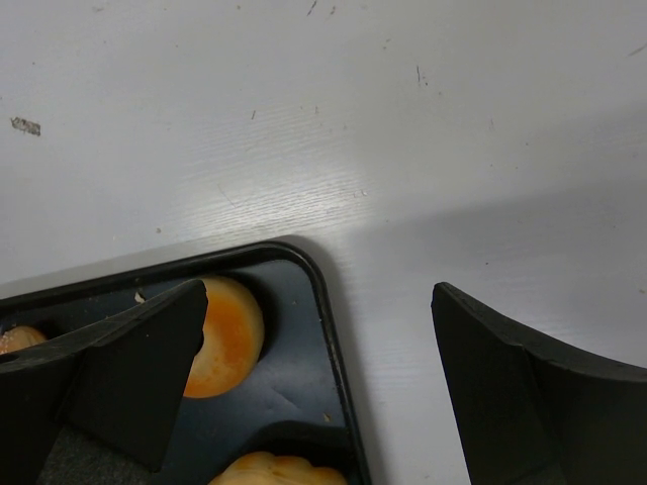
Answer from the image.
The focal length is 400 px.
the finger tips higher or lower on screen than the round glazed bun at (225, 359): higher
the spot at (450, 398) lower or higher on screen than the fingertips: lower
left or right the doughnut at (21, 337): left
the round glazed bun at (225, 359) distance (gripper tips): 14 cm
